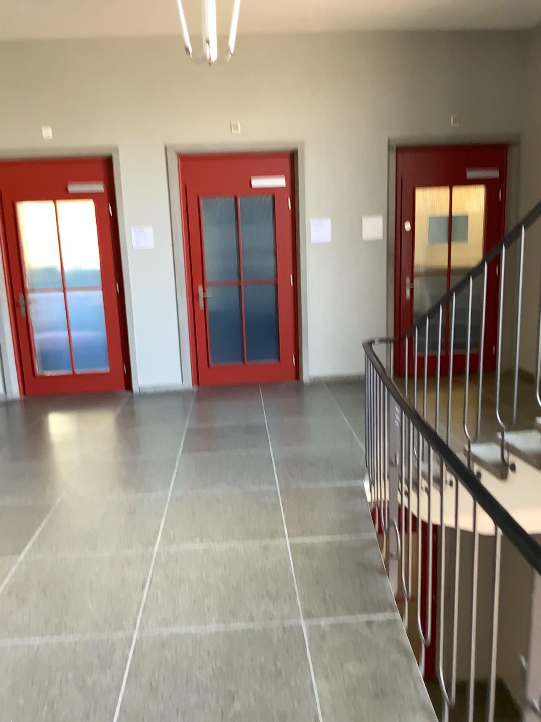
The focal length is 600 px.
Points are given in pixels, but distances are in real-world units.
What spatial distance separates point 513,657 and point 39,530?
2676mm

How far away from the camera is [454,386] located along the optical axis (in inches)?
125

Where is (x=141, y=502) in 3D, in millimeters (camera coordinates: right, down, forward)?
(-785, 909, 3666)

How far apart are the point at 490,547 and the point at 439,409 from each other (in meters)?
1.81

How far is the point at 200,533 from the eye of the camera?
3.27 metres

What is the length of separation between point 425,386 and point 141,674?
6.93ft

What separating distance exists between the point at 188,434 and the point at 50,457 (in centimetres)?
108

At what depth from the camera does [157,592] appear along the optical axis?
2729mm

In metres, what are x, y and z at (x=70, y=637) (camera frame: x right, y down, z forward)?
(-0.81, 1.15, 2.44)

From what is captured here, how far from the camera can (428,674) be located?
2.13 metres

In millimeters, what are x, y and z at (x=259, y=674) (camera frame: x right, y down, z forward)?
(-37, 1178, 2203)

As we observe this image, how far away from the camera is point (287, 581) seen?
2793 millimetres

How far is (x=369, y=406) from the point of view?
12.0 feet

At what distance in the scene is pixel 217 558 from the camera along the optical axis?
118 inches

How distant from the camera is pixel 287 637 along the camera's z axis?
2.40 metres

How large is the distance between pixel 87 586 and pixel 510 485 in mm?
2010

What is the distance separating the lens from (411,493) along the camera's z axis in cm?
233

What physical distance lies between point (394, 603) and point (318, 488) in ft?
4.43
